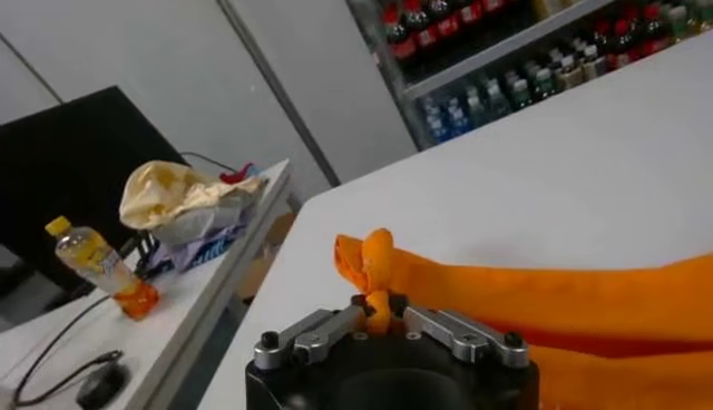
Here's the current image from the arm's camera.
Weighing the drink bottle @ <101, 267> against the orange T-shirt @ <535, 306> for camera distance, the nearer is the orange T-shirt.
Between the drink bottle @ <101, 267> and the orange T-shirt @ <535, 306>, the distance is 70.7 cm.
The spot at pixel <195, 227> has a depth from the camera of 77.1 cm.
The spot at pixel <226, 387> lies at roughly 41.1 cm from the camera.
Of the two, the spot at pixel <174, 77> and the spot at pixel <162, 256>, the farther is the spot at pixel <174, 77>.
